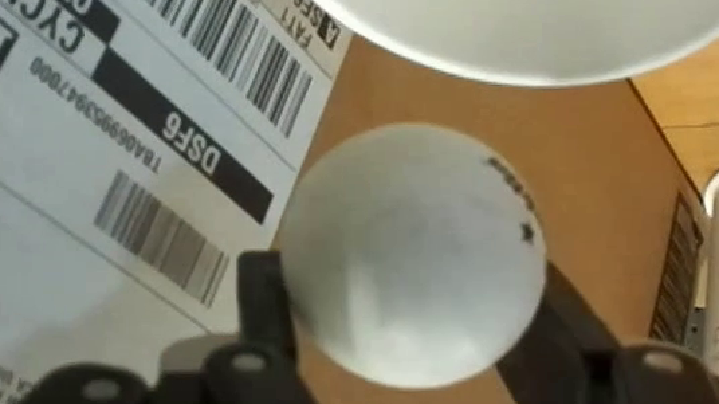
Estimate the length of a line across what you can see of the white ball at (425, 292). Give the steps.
True size ≈ 4.2 cm
Edges: (371, 132), (455, 381)
Size in the image = √((455 − 371)² + (381 − 132)²) = 263 px
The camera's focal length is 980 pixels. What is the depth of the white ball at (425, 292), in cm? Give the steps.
Distance from the camera = focal length × true size / size in the image = 980 × 4.2 / 263 = 15.7 cm
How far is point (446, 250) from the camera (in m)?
0.148
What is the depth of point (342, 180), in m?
0.157
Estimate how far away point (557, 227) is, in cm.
30.0
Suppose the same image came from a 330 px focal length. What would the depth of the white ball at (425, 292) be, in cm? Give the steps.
Distance from the camera = focal length × true size / size in the image = 330 × 4.2 / 263 = 5.3 cm
